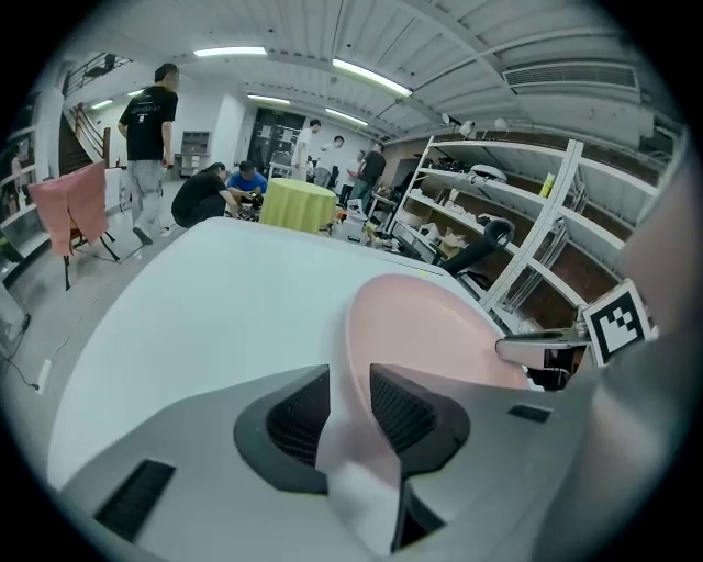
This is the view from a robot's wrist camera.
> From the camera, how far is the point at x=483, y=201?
1.713m
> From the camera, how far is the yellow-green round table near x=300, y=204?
1.179m
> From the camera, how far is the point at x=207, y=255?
0.180m
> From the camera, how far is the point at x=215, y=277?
0.159m
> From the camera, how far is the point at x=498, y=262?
1.507m
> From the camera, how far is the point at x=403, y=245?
1.208m
